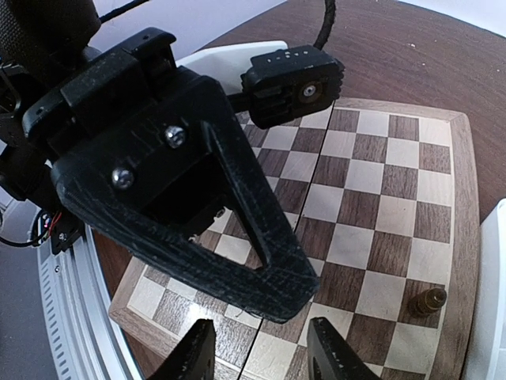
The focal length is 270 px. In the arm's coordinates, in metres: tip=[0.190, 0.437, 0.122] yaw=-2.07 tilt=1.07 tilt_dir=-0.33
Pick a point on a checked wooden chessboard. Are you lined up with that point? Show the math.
Checked wooden chessboard: pixel (371, 178)
Going straight down, the gripper lands at: (300, 341)
Offset right in the image ≈ 0.071 m
Offset up in the image ≈ 0.116 m
Image right, in the arm's axes = (cos(yaw), sin(yaw)) = (cos(-2.07), sin(-2.07)) = (-0.479, -0.878)
Image up, in the arm's axes = (-sin(yaw), cos(yaw)) = (0.878, -0.479)
Move = offset right · image right + offset up · image up = 0.071 · (-0.479, -0.878) + 0.116 · (0.878, -0.479) = (0.068, -0.118) m
New position = tip + move = (0.190, 0.437) + (0.068, -0.118) = (0.258, 0.319) m
Distance to move = √(0.068² + (-0.118)²) = 0.136 m
Lined up (within 0.02 m)? 0.136 ≥ 0.02, so no
